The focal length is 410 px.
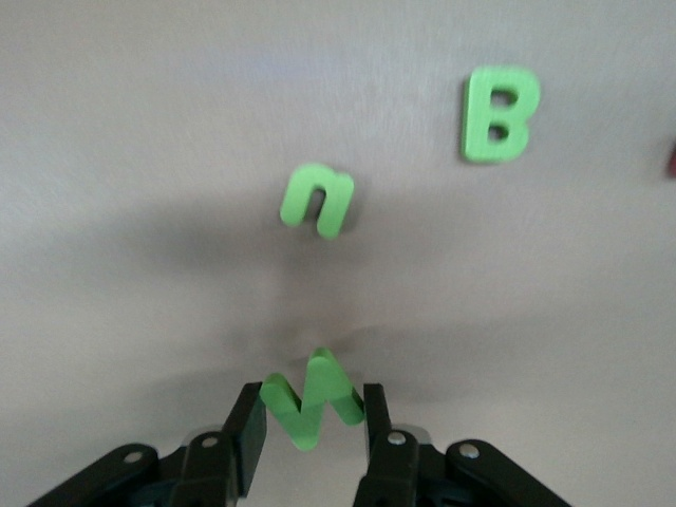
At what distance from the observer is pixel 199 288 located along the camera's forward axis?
0.541 ft

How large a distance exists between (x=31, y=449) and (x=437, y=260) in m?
0.20

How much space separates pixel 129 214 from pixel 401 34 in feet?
0.40

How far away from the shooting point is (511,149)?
0.475ft

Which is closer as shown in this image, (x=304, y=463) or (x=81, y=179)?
(x=81, y=179)

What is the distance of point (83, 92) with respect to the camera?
149 millimetres

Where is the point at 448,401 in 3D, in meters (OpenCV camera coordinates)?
(0.046, 0.063, 0.174)

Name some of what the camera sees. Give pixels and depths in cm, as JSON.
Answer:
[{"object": "green zigzag letter", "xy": [308, 399], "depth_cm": 15.0}]

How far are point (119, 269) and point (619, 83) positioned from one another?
0.663ft

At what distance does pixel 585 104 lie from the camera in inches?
5.81

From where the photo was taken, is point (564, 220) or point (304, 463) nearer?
point (564, 220)

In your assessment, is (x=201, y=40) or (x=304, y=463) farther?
(x=304, y=463)

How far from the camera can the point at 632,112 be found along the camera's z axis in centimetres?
14.8

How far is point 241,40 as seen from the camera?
5.70 inches

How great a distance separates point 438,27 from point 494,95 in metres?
0.03

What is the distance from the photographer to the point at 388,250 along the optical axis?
0.16m

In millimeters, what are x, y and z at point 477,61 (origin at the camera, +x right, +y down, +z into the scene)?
(49, -69, 145)

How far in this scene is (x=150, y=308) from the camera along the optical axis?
16.7 cm
